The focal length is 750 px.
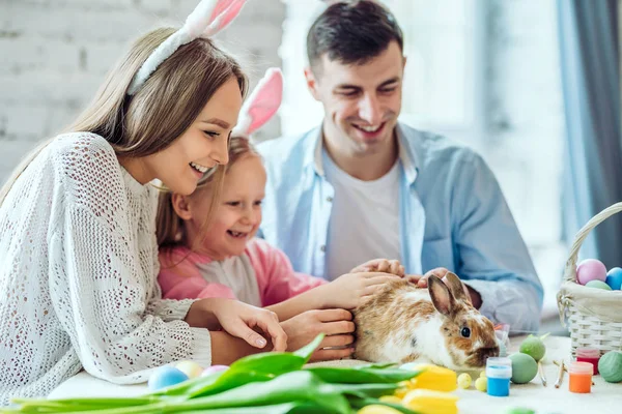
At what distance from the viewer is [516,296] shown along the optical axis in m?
1.76

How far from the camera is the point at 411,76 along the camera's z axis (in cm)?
306

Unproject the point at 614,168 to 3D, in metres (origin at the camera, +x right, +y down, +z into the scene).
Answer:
(1.15, -0.15, 2.85)

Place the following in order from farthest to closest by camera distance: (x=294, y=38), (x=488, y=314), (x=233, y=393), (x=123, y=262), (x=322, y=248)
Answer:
(x=294, y=38) → (x=322, y=248) → (x=488, y=314) → (x=123, y=262) → (x=233, y=393)

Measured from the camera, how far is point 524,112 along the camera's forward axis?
3.12m

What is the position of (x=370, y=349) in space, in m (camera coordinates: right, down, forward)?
(0.10, 0.24, 1.27)

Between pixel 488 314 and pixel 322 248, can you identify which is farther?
pixel 322 248

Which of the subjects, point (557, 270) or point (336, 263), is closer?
point (336, 263)

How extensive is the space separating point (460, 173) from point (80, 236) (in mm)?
1140

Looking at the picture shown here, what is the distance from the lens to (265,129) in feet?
7.88

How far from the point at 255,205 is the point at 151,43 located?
0.48 metres

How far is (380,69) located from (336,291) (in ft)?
2.45

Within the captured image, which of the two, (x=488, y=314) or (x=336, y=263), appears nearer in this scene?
(x=488, y=314)

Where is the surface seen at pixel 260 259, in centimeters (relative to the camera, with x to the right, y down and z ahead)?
(-12, 13, 186)

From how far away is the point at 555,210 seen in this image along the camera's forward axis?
3.16 metres

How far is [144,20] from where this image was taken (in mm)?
2193

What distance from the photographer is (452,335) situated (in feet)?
3.79

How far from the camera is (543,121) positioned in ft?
10.1

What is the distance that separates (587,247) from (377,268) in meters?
1.68

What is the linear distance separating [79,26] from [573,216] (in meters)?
1.89

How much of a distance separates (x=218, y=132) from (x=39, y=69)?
0.95m

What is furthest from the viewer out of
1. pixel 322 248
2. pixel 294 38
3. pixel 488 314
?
pixel 294 38

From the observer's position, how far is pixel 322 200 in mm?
2041
